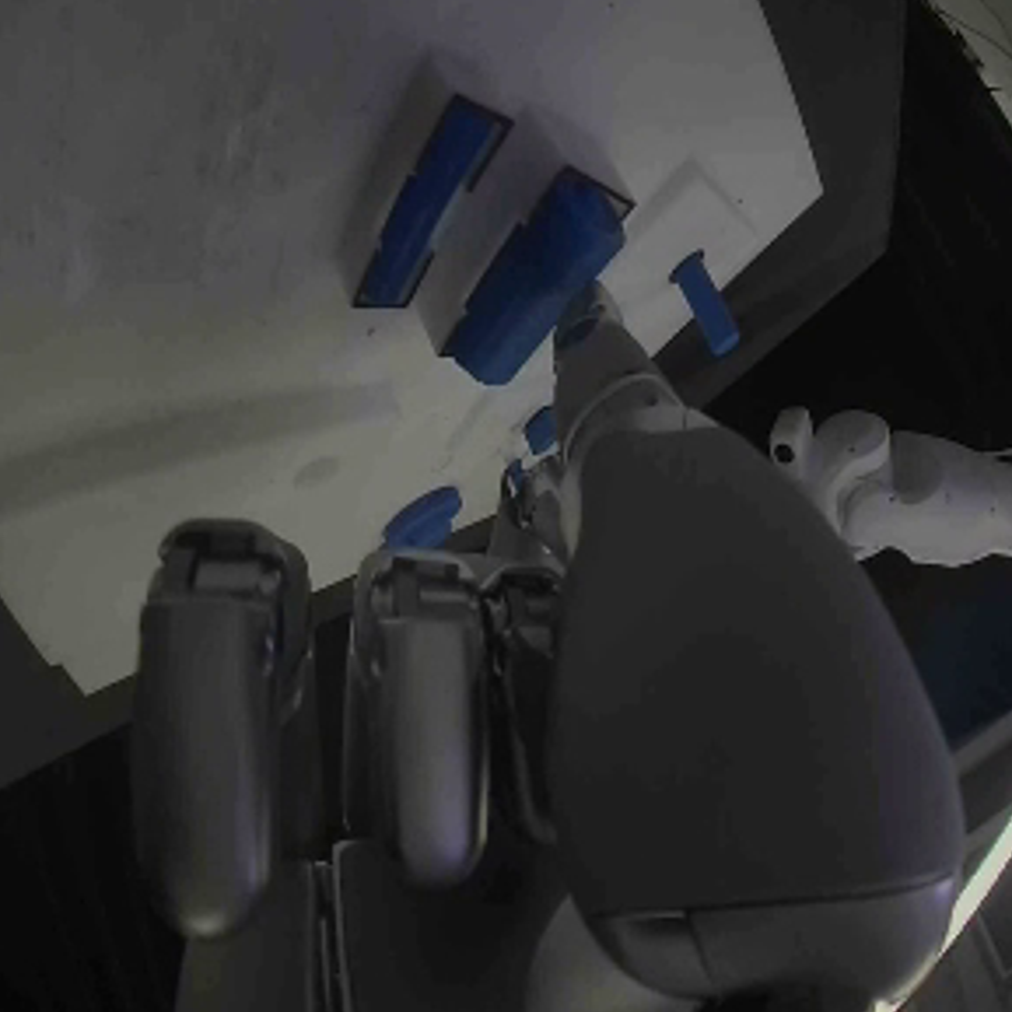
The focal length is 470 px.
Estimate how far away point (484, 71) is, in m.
0.090
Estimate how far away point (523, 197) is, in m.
0.114
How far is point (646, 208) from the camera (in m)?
0.174
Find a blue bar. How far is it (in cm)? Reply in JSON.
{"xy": [463, 134], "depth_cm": 8.8}
